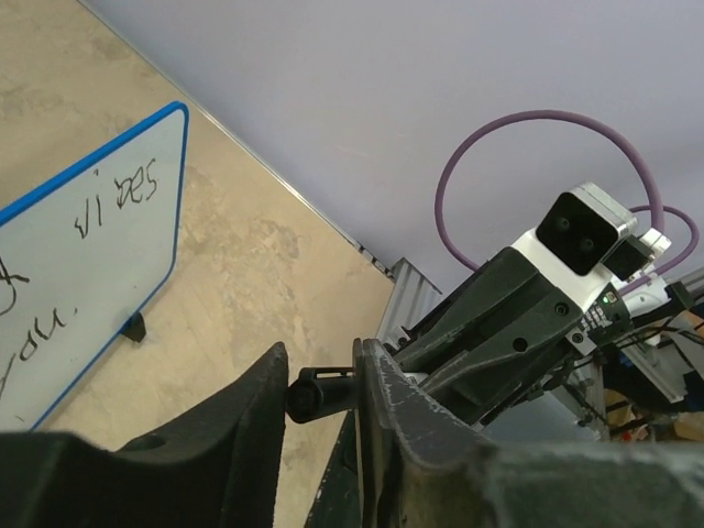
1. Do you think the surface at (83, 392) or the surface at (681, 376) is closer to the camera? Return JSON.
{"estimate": "surface at (83, 392)"}
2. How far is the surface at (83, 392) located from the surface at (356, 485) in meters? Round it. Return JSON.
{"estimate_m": 0.31}
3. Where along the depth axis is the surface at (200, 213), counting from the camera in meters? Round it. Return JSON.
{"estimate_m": 0.62}
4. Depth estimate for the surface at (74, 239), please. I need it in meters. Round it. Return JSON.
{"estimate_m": 0.31}
